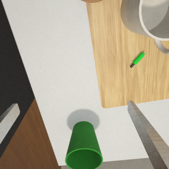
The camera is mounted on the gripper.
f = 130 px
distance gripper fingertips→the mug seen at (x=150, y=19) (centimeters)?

approx. 24.0 cm

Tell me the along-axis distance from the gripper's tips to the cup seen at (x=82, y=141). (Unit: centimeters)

approx. 11.8 cm

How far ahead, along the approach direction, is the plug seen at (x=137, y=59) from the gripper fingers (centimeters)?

approx. 18.5 cm

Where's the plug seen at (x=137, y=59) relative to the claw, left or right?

right

